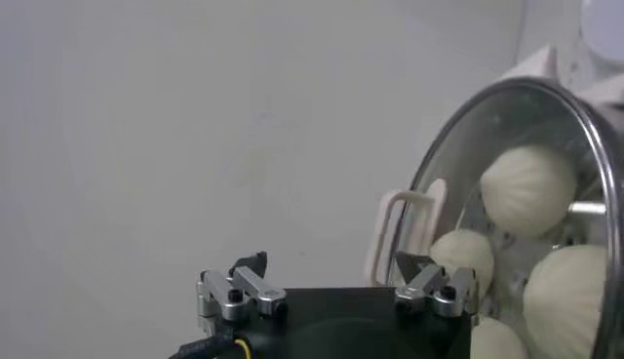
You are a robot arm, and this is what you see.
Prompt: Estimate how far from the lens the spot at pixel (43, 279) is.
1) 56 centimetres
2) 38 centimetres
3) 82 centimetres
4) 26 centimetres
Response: 1)

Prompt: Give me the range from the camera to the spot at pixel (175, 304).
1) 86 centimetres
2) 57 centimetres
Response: 2)

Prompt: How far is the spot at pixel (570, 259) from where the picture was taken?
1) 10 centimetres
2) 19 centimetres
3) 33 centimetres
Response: 2)

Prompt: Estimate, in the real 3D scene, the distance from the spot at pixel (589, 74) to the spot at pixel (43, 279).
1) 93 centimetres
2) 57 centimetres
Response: 1)

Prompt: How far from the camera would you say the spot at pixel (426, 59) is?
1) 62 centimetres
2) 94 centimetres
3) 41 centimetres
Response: 1)

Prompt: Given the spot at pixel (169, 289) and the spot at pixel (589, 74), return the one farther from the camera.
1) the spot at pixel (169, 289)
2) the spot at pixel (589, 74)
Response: 1)

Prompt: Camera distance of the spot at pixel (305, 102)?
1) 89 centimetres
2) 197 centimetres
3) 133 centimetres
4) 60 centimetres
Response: 4)

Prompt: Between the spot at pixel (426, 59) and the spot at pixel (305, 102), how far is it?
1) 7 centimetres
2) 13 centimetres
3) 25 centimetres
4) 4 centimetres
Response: 3)

